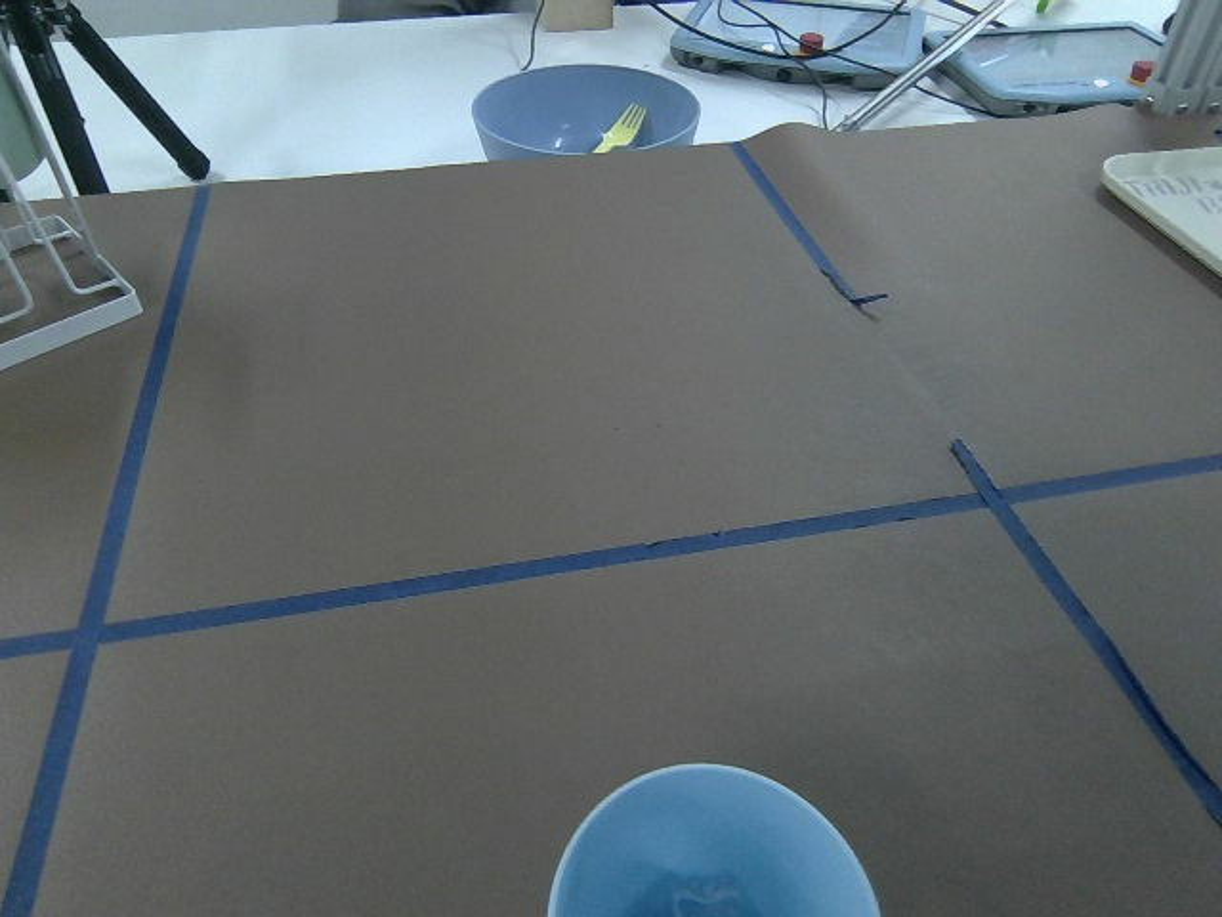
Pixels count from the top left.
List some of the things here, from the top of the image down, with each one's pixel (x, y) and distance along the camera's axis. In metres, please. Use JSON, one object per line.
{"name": "blue plastic bowl", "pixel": [547, 111], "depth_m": 0.815}
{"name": "yellow fork", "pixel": [629, 123], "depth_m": 0.823}
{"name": "white plastic tray", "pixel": [1179, 191], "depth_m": 0.644}
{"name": "white dish rack", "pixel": [58, 289], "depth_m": 0.526}
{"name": "light blue cup", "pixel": [684, 839], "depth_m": 0.242}

